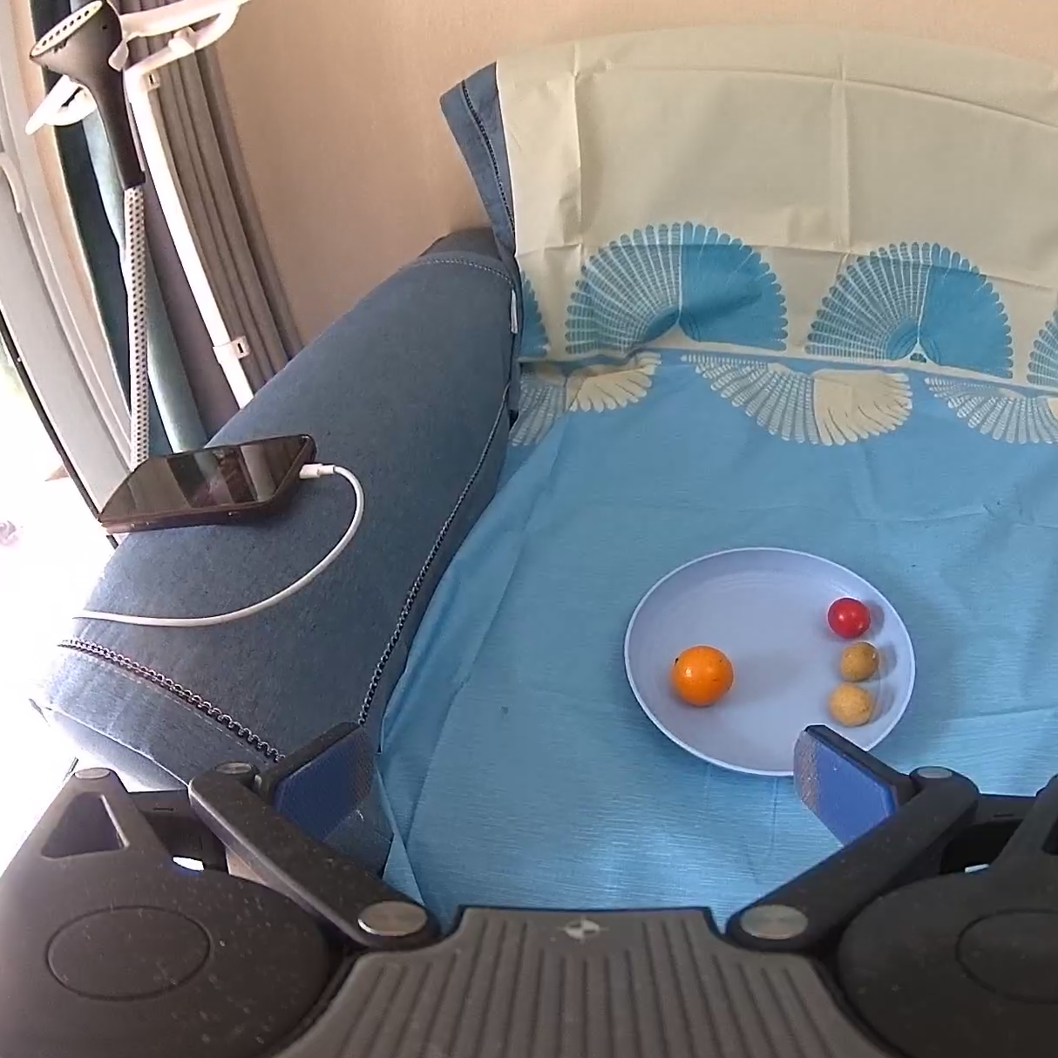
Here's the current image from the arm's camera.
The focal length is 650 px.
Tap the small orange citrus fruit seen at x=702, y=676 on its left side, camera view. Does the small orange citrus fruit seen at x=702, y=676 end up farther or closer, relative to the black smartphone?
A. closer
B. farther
B
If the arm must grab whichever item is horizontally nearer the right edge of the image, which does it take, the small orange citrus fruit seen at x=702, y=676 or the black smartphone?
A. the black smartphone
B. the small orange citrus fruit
B
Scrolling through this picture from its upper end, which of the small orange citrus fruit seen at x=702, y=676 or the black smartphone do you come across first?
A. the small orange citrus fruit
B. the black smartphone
B
